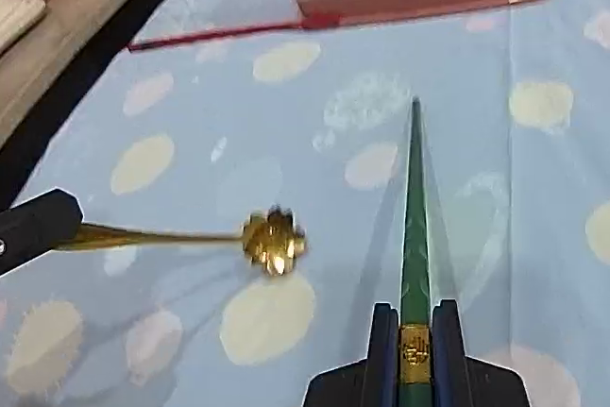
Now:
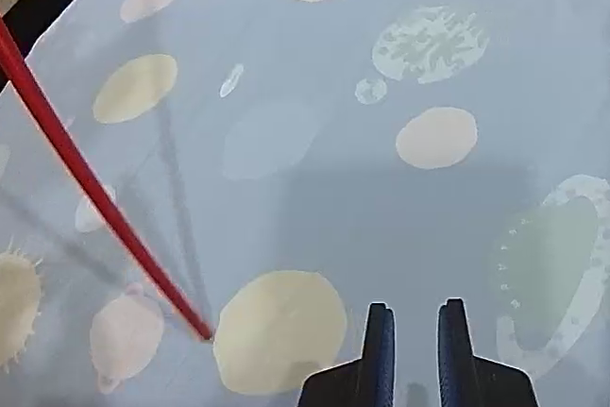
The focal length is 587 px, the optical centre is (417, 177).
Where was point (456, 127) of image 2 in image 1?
[387, 157]
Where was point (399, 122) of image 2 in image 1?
[346, 159]
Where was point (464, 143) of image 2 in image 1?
[392, 166]
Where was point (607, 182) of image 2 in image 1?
[501, 174]
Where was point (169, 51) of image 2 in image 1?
[166, 133]
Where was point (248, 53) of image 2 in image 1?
[229, 128]
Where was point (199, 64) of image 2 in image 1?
[192, 141]
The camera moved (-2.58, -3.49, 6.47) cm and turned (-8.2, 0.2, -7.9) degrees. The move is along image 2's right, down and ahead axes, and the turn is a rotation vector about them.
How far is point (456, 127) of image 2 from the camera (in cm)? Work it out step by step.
In image 1: (387, 157)
Lens distortion: small
With the camera's turn undone = (387, 157) rotated by (8.2, -0.2, 7.9) degrees = (393, 68)
Disparity in x = 393 - 456 = -63 px
Pixels from centre = 393 - 417 = -24 px
Depth = (focal length · move right - pixels from centre · move ahead) / disparity = (587 · (-2.58) - (-24) · 6.47) / (-63) = (-1514.46 - (-155.28)) / (-63) = -1359.18 / (-63) = 21.6 cm
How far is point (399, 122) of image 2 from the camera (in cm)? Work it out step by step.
In image 1: (346, 159)
Lens distortion: small
With the camera's turn undone = (346, 159) rotated by (8.2, -0.2, 7.9) degrees = (352, 64)
Disparity in y = 64 - 122 = -58 px
Pixels from centre = 64 - 177 = -113 px
Depth = (focal length · move down - pixels from centre · move ahead) / disparity = (587 · (-3.49) - (-113) · 6.47) / (-58) = (-2048.63 - (-731.11)) / (-58) = -1317.52 / (-58) = 22.7 cm
